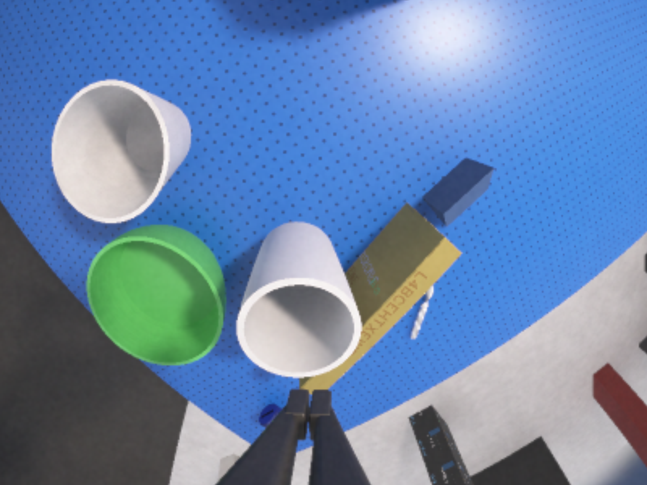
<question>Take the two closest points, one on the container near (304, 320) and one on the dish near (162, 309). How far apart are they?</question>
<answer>~0.025 m</answer>
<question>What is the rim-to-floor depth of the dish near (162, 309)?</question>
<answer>~0.046 m</answer>
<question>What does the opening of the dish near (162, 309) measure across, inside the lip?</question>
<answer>~0.115 m</answer>
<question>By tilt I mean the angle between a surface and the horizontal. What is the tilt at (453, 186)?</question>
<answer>~90 degrees</answer>
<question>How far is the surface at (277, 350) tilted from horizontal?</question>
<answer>~88 degrees</answer>
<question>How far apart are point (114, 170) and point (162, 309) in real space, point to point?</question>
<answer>~0.142 m</answer>
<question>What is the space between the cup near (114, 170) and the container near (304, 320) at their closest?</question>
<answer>~0.076 m</answer>
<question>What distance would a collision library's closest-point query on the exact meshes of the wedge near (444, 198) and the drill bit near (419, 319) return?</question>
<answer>~0.036 m</answer>
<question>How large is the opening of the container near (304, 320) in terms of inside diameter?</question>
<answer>~0.065 m</answer>
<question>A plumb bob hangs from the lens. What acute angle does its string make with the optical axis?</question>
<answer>~23 degrees</answer>
